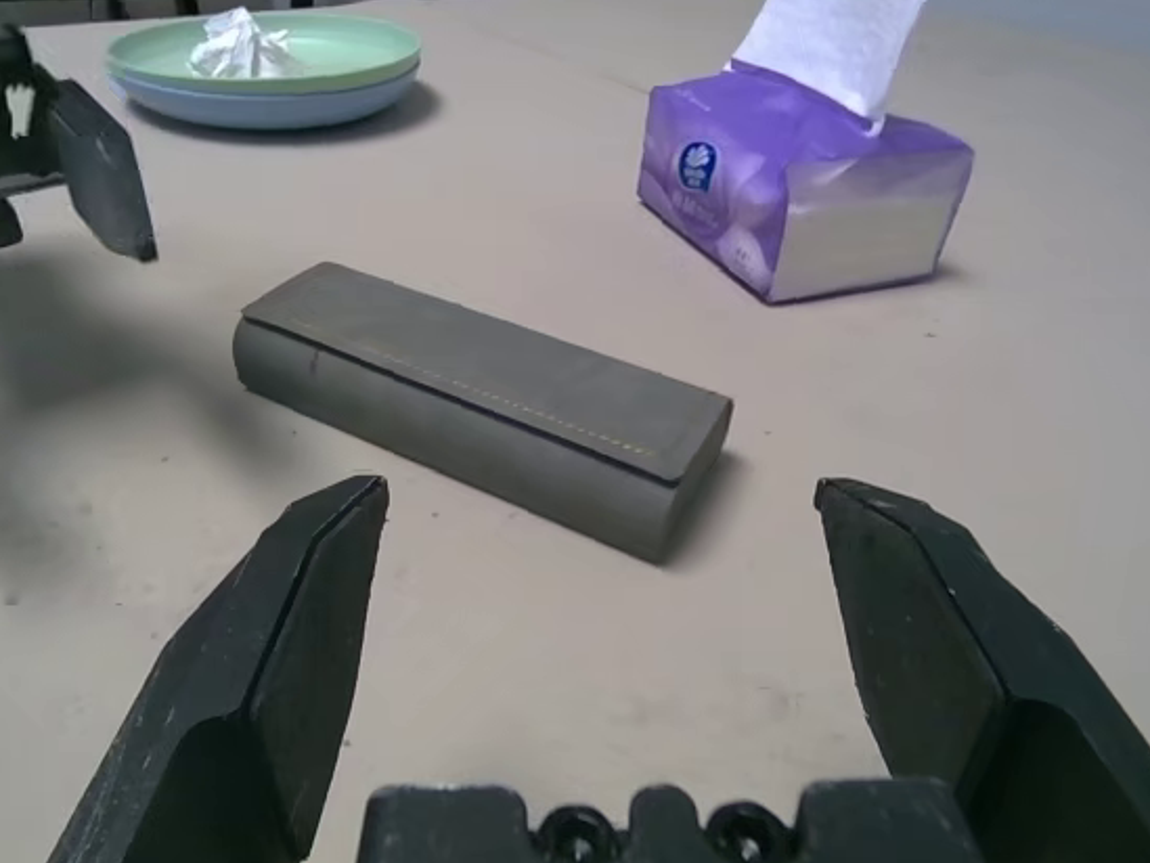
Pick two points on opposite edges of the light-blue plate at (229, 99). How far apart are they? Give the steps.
Actual size ≈ 15.5 cm
Endpoints: (131, 100), (401, 98)
Apparent size = sqrt((401 - 131)^2 + (100 - 98)^2) = 270 px
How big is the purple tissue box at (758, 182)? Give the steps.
Actual size ≈ 14.3 cm
Endpoints: (645, 144), (941, 244)
Apparent size = sqrt((941 - 645)^2 + (244 - 144)^2) = 312 px
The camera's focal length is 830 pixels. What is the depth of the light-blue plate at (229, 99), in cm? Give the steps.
Depth = focal length * actual size / apparent size = 830 * 15.5 / 270 = 47.6 cm
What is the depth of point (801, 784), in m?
0.173
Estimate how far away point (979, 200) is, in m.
0.481
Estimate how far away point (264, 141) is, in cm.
46.3
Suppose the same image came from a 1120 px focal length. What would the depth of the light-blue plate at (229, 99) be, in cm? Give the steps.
Depth = focal length * actual size / apparent size = 1120 * 15.5 / 270 = 64.3 cm
